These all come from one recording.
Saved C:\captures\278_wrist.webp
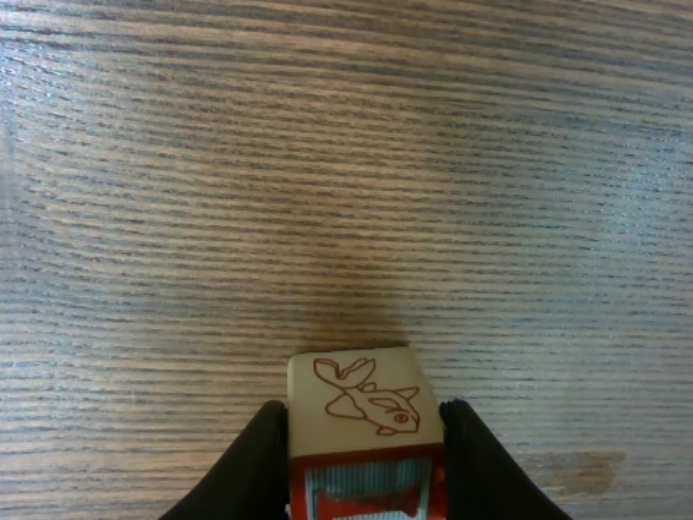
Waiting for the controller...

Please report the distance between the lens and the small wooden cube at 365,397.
The estimated depth of the small wooden cube at 365,397 from the camera is 9.5 centimeters.
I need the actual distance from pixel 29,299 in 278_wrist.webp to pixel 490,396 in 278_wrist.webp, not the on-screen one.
The Euclidean distance from pixel 29,299 in 278_wrist.webp to pixel 490,396 in 278_wrist.webp measures 10.8 centimeters.
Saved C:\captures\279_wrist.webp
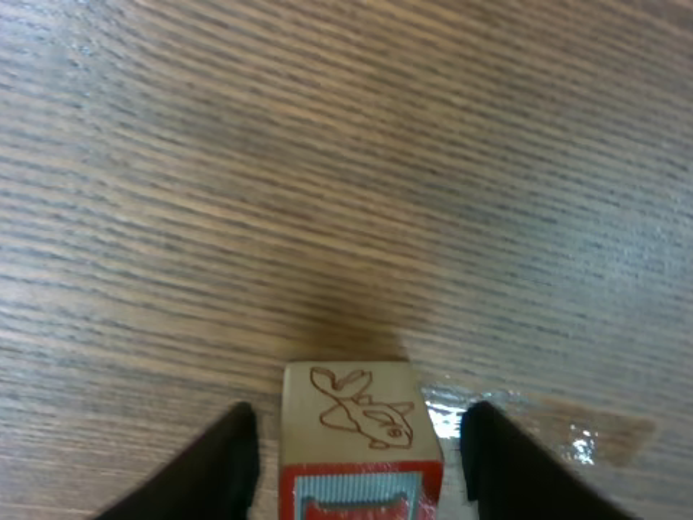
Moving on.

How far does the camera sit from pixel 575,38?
From where the picture was taken, pixel 575,38 is about 8.8 centimeters away.
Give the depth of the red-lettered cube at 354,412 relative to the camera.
From where the picture was taken, the red-lettered cube at 354,412 is about 9.5 centimeters away.
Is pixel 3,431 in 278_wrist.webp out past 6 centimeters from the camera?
Yep.
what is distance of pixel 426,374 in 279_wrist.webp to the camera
From the lens, pixel 426,374 in 279_wrist.webp is about 11.3 centimeters away.
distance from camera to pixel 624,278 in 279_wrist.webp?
The depth of pixel 624,278 in 279_wrist.webp is 10.8 centimeters.
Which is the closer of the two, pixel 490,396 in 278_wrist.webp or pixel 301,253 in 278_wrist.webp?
In the comparison between pixel 490,396 in 278_wrist.webp and pixel 301,253 in 278_wrist.webp, the closer to the camera is pixel 301,253 in 278_wrist.webp.
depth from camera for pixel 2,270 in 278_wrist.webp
Along the camera's viewing axis, pixel 2,270 in 278_wrist.webp is 9.6 centimeters out.
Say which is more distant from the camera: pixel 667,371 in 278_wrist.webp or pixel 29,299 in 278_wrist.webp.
As for pixel 667,371 in 278_wrist.webp and pixel 29,299 in 278_wrist.webp, the farther away is pixel 667,371 in 278_wrist.webp.
